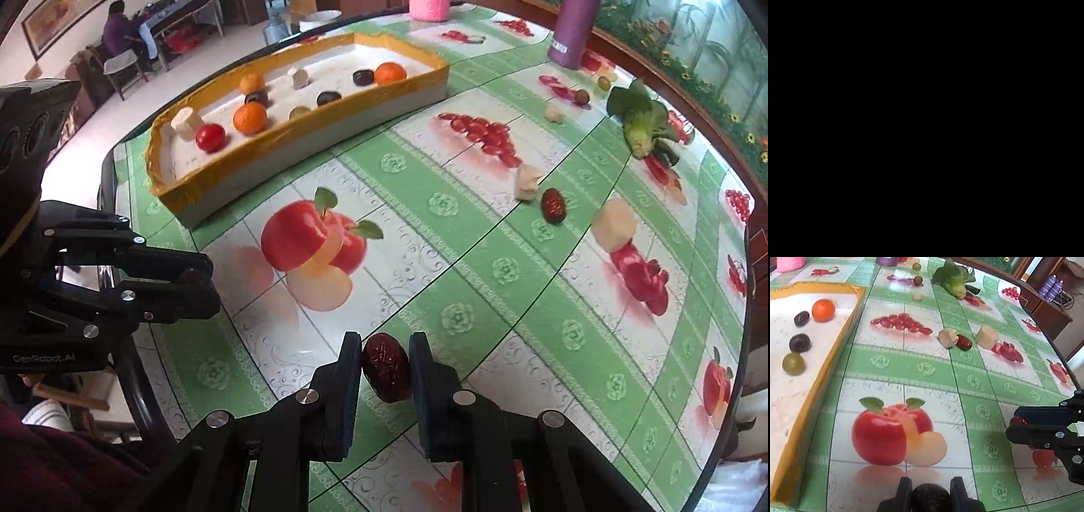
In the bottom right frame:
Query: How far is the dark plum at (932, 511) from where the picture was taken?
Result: About 91 mm
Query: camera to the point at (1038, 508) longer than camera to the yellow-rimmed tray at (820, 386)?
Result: Yes
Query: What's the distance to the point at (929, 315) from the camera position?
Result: About 357 mm
